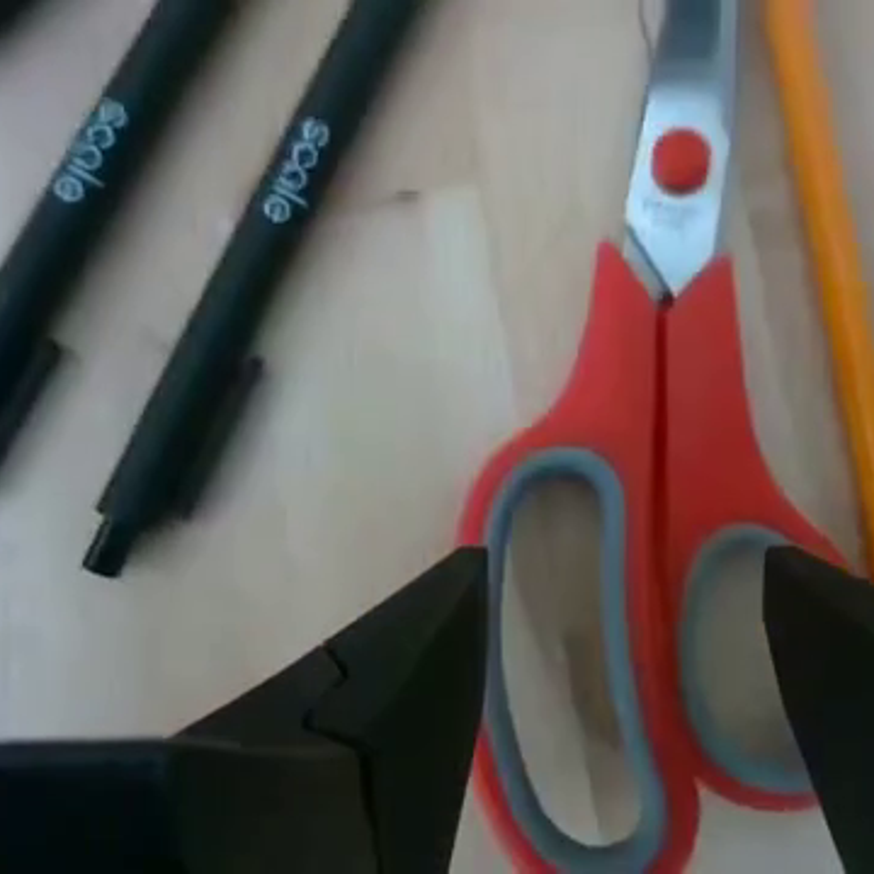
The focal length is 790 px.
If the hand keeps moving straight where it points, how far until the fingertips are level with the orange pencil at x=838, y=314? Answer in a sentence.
The remaining forward travel before the fingers are even with the orange pencil at x=838, y=314 is 1.6 inches.
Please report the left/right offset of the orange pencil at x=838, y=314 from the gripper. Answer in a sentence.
Taken left-right from the claw, the orange pencil at x=838, y=314 is located 1.5 inches to the right.
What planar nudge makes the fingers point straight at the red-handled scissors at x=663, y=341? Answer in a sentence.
To face the red-handled scissors at x=663, y=341 head-on, the hand should translate 0.3 inches to the right and 1.0 inches up.
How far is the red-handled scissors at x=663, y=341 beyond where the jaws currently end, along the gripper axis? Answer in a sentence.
Depth-wise, along the approach, the red-handled scissors at x=663, y=341 lie in front of the fingers by 1.3 inches.
